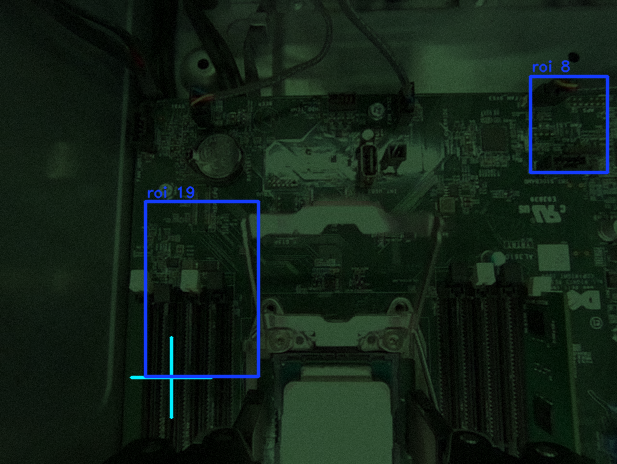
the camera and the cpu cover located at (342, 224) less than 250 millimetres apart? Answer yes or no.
yes
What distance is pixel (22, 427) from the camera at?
112 millimetres
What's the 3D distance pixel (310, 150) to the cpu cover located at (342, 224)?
36 millimetres
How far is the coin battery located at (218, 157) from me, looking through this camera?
165 millimetres
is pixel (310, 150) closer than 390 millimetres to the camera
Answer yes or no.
yes
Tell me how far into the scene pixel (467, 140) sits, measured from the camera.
170 millimetres
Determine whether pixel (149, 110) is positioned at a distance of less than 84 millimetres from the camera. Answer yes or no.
no
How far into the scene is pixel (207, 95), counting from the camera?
154 millimetres
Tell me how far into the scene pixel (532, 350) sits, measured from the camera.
148 millimetres
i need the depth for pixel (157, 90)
167 millimetres
